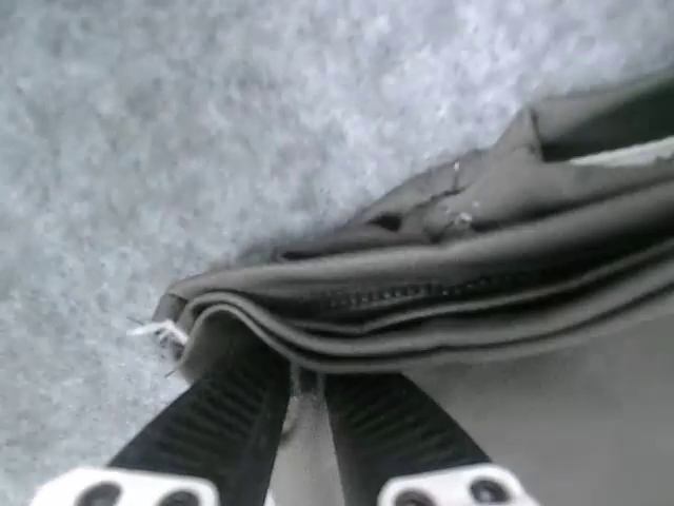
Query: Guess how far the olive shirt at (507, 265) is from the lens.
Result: It's roughly 10.5 cm from the lens.
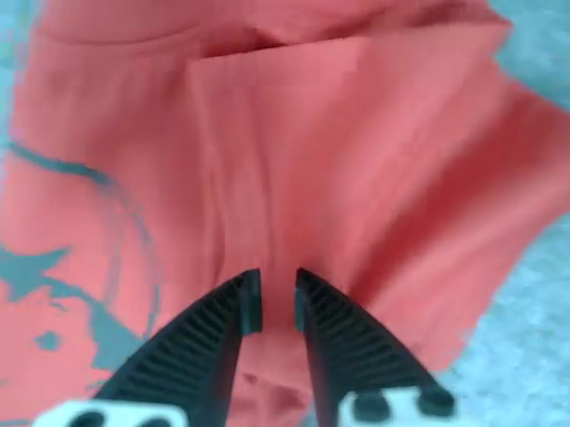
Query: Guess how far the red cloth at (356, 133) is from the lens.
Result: It's roughly 13.0 cm from the lens.
